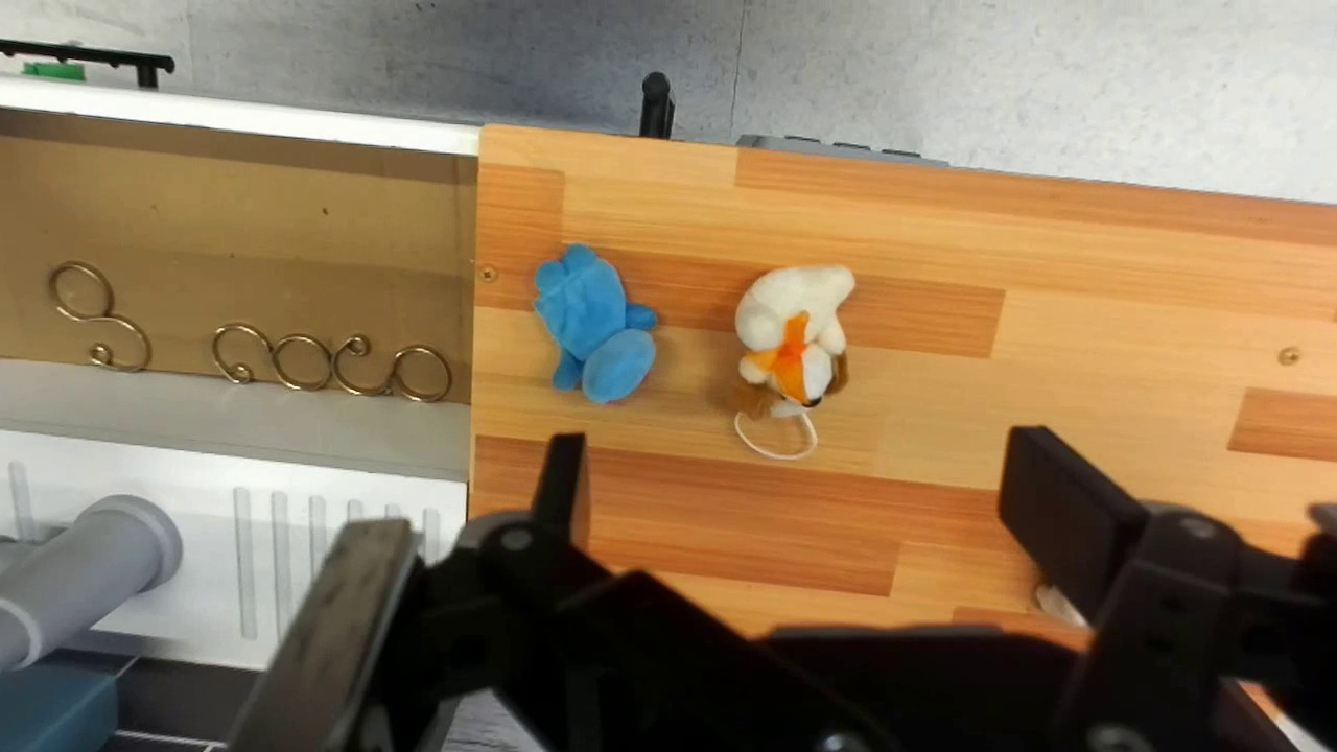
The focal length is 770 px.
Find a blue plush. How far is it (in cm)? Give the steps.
Position in the image: (589, 323)
Endpoints: (579, 245), (616, 400)
Size in pixels = √((616 - 579)² + (400 - 245)²) = 159 px
Physical size ≈ 7.0 cm
Depth = focal length · physical size / size in pixels = 770 · 7.0 / 159 = 33.9 cm
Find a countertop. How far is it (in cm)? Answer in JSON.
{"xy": [1106, 366], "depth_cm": 35.3}
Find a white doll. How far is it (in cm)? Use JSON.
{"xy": [790, 314], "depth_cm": 33.4}
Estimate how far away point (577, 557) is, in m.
0.110
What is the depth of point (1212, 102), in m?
0.862
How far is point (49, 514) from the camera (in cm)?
38.2
